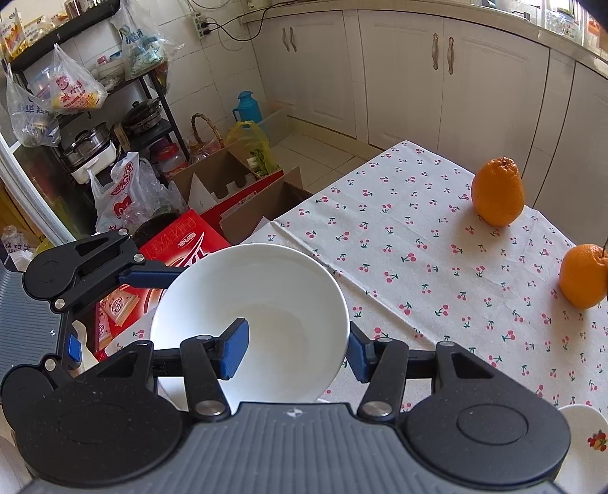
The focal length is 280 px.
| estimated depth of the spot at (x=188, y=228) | 25.2in |
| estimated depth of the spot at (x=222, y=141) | 49.7in |
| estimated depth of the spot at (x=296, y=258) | 6.4in |
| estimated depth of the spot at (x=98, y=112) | 42.8in |
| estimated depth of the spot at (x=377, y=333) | 10.6in |
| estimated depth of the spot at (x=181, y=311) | 6.2in |
